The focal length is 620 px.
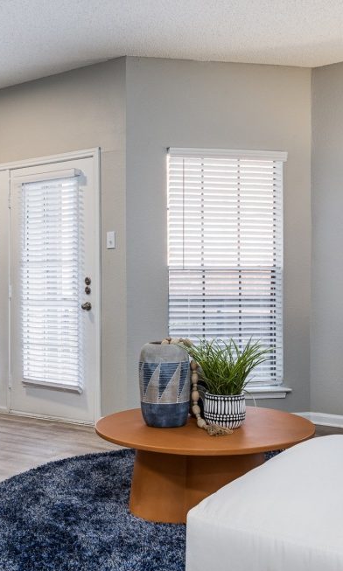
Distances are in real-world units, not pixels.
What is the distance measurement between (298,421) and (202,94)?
2646 mm

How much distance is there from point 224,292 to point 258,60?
1.68 metres

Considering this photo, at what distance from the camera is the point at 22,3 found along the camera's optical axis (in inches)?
139

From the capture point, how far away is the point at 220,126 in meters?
4.46

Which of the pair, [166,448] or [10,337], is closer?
[166,448]

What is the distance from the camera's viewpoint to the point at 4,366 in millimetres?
4903

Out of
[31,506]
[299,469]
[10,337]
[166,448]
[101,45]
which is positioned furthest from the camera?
[10,337]

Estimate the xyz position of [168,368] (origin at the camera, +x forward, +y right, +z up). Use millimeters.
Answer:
(2483, -13, -336)

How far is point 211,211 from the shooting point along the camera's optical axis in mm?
4443

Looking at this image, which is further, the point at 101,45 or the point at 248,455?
the point at 101,45

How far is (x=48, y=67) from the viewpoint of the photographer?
4.51 m

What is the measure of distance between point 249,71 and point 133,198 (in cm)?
128

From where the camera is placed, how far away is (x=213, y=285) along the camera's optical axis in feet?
14.6

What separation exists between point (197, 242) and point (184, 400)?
6.66 feet

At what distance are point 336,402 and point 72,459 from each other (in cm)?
206

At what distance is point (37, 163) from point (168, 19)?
60.3 inches

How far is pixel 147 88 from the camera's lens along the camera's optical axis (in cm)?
435

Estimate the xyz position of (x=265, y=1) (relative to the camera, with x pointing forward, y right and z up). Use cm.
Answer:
(358, 54, 163)

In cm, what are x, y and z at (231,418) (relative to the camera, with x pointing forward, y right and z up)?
(255, 25, -55)

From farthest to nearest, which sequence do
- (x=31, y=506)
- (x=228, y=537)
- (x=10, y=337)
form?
(x=10, y=337) → (x=31, y=506) → (x=228, y=537)

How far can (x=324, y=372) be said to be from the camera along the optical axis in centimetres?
456

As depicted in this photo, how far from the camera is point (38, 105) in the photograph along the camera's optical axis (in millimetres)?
4735
